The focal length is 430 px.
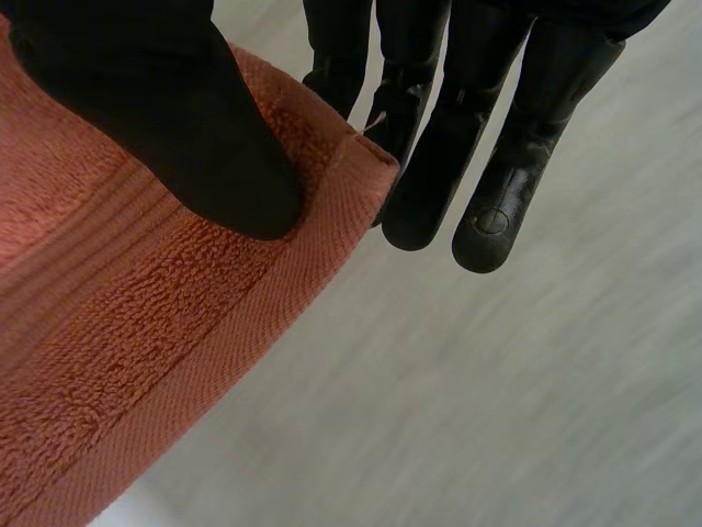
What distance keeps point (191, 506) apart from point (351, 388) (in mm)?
241

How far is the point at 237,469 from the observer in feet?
1.702

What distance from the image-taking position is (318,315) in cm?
52.4

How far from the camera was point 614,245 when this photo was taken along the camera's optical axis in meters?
0.507

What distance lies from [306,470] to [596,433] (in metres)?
0.344

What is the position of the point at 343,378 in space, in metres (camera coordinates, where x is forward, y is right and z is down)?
(0.521, -0.004, 0.143)

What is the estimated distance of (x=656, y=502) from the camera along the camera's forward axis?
0.492 metres

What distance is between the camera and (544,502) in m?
0.501

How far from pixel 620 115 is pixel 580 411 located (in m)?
0.354

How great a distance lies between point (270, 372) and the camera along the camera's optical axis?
0.522m

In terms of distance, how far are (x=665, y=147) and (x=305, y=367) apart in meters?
0.500

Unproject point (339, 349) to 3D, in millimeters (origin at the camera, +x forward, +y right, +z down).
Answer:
(523, -9, 108)

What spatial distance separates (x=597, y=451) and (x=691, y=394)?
0.413 feet

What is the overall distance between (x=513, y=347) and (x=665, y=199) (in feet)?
0.816

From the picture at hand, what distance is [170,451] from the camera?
0.522m

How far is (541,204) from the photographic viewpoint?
0.514 m

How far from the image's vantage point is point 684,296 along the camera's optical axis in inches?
19.60

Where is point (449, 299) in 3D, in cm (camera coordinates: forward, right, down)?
(52.3, 12.3, 4.7)
